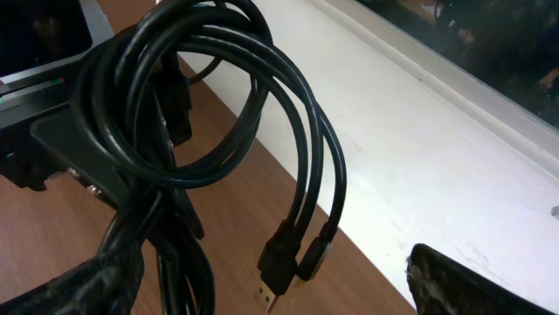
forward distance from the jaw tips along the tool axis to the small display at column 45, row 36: 4.9 centimetres
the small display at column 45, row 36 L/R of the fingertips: left
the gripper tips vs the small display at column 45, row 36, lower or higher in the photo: lower
